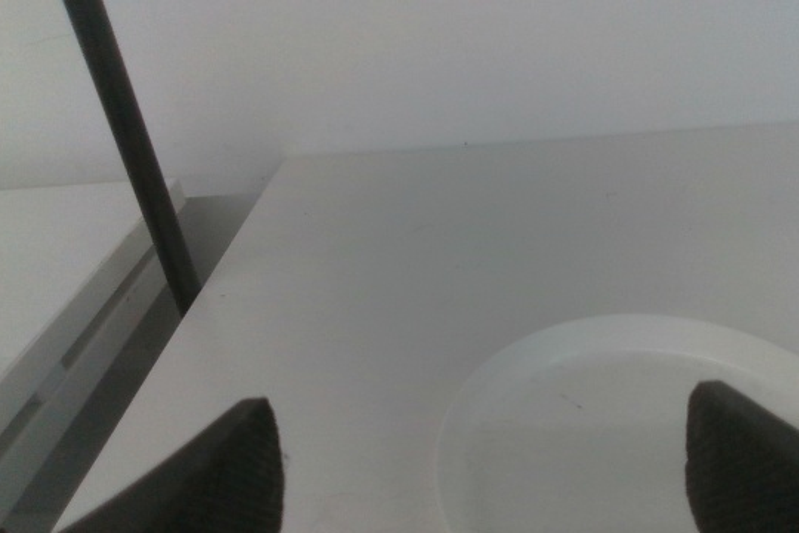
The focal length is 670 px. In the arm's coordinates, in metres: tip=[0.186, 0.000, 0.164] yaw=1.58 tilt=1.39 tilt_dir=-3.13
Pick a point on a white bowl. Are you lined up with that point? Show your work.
White bowl: at (662, 415)
Going straight down, the gripper lands: below the picture
Error right in the picture ≈ 0.082 m
Error up in the picture ≈ 0.146 m
Picture right, in the arm's axes = (cos(yaw), sin(yaw)) = (cos(1.58), sin(1.58)) = (-0.009, 1.000)
Picture up, in the arm's axes = (-sin(yaw), cos(yaw)) = (-1.000, -0.009)
Move = error right * picture right + error up * picture up = 0.082 * (-0.009, 1.000) + 0.146 * (-1.000, -0.009) = (-0.147, 0.081) m
New position = tip + move = (0.186, 0.000) + (-0.147, 0.081) = (0.039, 0.081) m
Distance to move = sqrt((-0.147)^2 + 0.081^2) = 0.168 m
Lined up (within 0.02 m)? 0.168 >= 0.02, so no
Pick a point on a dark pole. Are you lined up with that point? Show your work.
Dark pole: at (135, 148)
Going straight down, the gripper lands: below the picture
Error right in the picture ≈ -0.195 m
Error up in the picture ≈ 0.286 m
Picture right, in the arm's axes = (cos(yaw), sin(yaw)) = (cos(1.58), sin(1.58)) = (-0.009, 1.000)
Picture up, in the arm's axes = (-sin(yaw), cos(yaw)) = (-1.000, -0.009)
Move = error right * picture right + error up * picture up = -0.195 * (-0.009, 1.000) + 0.286 * (-1.000, -0.009) = (-0.284, -0.198) m
New position = tip + move = (0.186, 0.000) + (-0.284, -0.198) = (-0.098, -0.198) m
Distance to move = sqrt((-0.284)^2 + (-0.198)^2) = 0.346 m
Lined up (within 0.02 m)? 0.346 >= 0.02, so no
